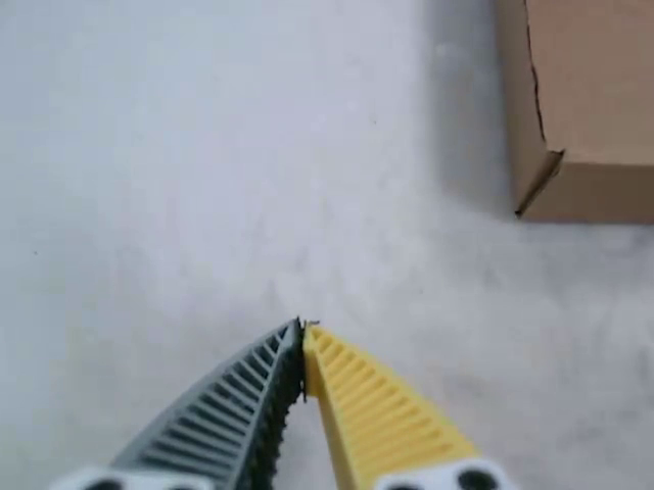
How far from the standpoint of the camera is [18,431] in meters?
0.160

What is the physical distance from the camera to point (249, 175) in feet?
0.632

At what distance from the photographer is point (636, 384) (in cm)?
14.8

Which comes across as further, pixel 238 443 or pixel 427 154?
pixel 427 154

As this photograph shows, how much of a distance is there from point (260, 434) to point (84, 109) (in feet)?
0.618

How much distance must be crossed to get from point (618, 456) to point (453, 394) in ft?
0.169

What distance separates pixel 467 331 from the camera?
0.159 metres

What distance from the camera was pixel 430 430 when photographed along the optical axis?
8.9 centimetres

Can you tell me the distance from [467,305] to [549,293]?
2.8 cm

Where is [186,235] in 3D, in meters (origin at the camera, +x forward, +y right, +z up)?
(0.184, -0.057, 0.004)

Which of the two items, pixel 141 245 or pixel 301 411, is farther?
pixel 141 245

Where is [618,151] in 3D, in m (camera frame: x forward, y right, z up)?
(0.137, 0.086, 0.028)

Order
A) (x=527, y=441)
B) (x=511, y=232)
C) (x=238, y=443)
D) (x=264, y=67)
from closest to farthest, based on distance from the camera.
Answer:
(x=238, y=443) → (x=527, y=441) → (x=511, y=232) → (x=264, y=67)

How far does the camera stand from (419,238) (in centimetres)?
17.4

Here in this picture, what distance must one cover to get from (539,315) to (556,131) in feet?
0.203

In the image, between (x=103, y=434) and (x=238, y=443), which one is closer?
(x=238, y=443)

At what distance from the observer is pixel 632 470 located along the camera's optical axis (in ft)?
0.455

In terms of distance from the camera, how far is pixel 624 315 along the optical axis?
15.6 cm

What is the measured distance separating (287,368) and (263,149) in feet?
0.365

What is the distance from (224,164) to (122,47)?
0.092 meters

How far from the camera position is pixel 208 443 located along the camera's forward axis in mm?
84

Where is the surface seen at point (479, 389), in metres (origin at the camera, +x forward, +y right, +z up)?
(0.152, 0.049, -0.047)

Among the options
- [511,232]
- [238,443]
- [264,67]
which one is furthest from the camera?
[264,67]
